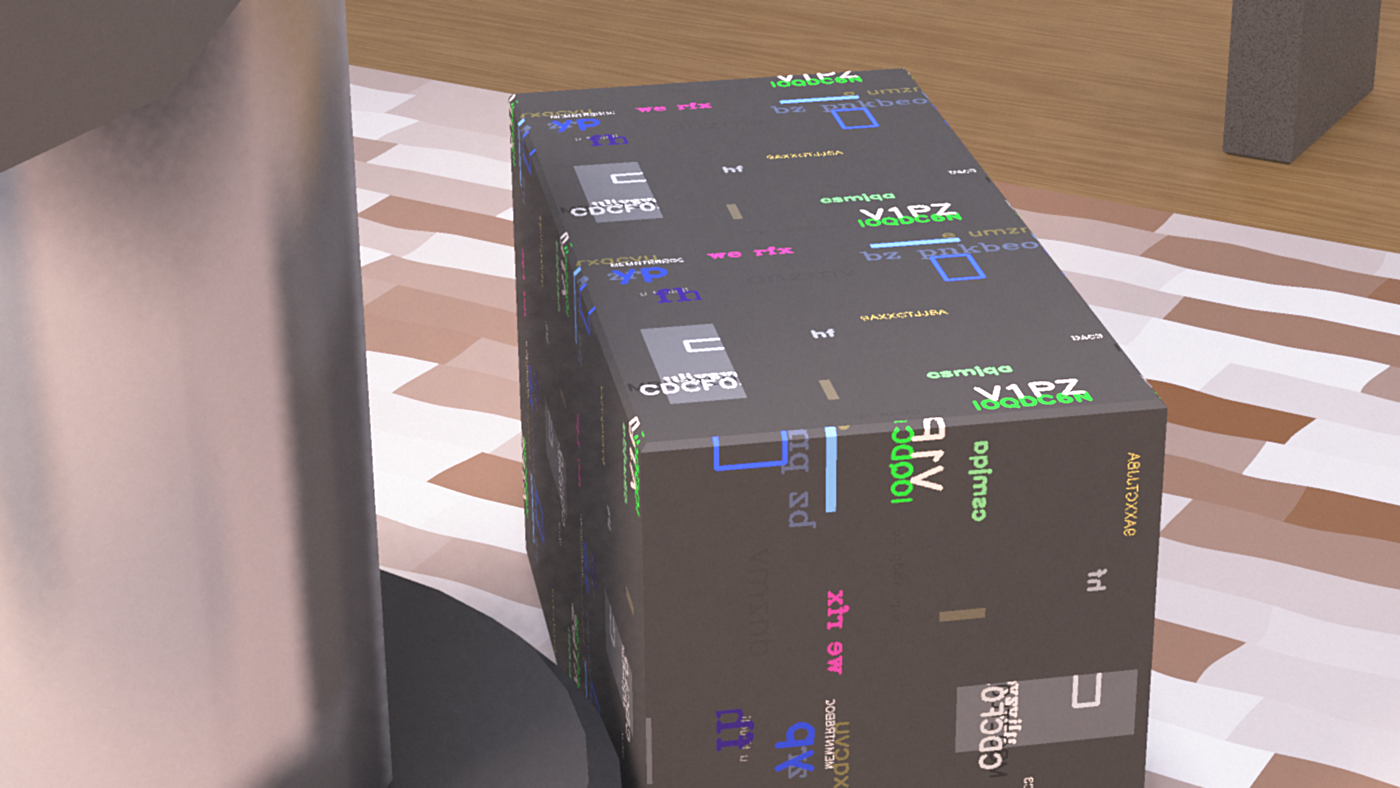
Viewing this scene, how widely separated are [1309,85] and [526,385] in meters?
2.169

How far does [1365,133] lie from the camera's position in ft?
8.569

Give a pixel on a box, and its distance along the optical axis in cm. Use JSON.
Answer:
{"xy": [824, 447], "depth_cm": 33.5}

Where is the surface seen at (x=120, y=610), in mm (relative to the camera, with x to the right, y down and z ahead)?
(-59, 22, 300)

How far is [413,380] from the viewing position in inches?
21.15

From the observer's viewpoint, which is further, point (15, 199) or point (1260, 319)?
point (1260, 319)

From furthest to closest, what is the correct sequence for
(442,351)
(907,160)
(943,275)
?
(442,351) → (907,160) → (943,275)

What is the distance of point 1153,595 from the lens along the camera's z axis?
350mm

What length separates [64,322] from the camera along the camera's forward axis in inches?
11.24

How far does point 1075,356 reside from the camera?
352 millimetres

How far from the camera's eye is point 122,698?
0.997ft

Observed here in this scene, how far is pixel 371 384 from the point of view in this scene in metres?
0.536

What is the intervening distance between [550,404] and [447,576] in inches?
2.29

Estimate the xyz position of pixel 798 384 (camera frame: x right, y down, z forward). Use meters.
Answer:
(0.011, -0.001, 0.345)

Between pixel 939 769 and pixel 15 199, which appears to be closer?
pixel 15 199

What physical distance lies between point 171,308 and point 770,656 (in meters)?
0.090

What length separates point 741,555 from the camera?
0.338 meters

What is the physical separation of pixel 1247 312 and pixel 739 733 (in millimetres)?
242
